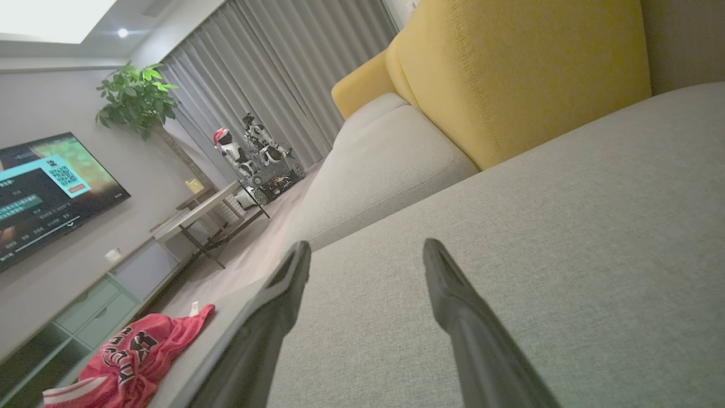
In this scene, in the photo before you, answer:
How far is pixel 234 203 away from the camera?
356.5 centimetres

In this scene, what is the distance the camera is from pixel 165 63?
135.87 inches

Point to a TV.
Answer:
[45,187]

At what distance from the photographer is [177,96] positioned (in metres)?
3.63

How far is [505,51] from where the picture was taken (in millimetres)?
452

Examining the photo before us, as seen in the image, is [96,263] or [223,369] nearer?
[223,369]

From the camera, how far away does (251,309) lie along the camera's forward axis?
0.08 metres

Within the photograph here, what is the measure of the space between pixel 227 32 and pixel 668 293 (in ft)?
14.12

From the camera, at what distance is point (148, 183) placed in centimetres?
291.2

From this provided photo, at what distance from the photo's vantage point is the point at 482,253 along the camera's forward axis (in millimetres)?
278

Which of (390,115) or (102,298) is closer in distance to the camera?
(390,115)

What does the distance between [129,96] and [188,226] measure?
188.4 cm

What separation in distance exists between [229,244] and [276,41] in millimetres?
2482

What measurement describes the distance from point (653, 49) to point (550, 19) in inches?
7.80

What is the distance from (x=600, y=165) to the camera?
0.965 feet

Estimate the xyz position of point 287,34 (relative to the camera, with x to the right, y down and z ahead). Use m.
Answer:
(-0.895, -2.294, 3.264)

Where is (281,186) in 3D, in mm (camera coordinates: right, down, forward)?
(-1005, -505, 3434)

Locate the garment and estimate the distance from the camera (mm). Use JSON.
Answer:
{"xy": [136, 357], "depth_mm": 426}
